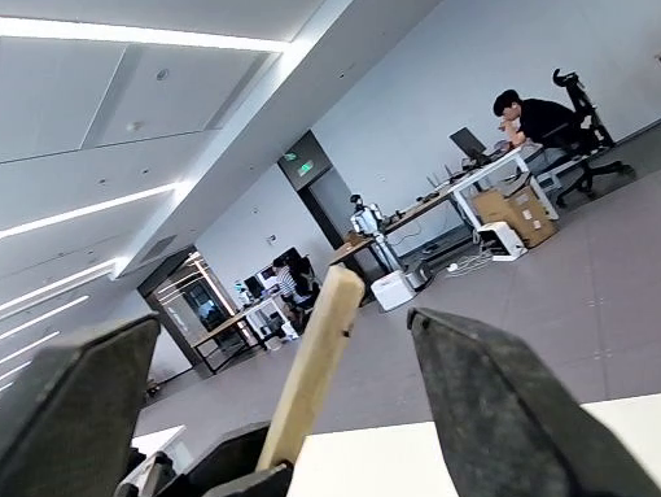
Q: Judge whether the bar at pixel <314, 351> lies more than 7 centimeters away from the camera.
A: Yes.
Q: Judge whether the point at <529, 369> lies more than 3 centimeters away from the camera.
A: Yes.
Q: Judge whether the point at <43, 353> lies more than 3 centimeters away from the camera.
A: Yes.
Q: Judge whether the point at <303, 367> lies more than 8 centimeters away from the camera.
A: Yes.
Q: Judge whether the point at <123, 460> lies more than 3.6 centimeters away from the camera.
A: Yes.
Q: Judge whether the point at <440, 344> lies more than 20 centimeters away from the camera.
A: No.
